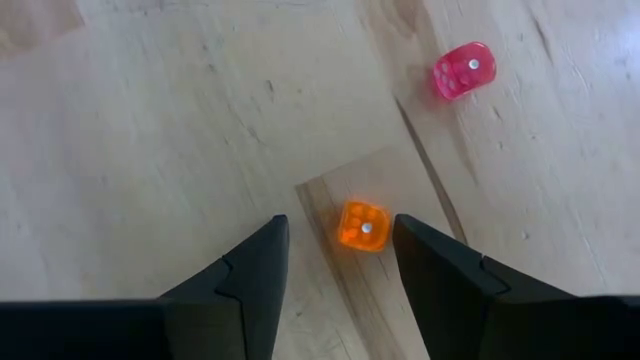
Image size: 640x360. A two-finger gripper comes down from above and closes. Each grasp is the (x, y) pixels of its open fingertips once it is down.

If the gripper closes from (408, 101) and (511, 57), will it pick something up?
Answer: Yes

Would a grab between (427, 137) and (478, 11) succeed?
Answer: Yes

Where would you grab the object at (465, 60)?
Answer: [[423, 30], [492, 120]]

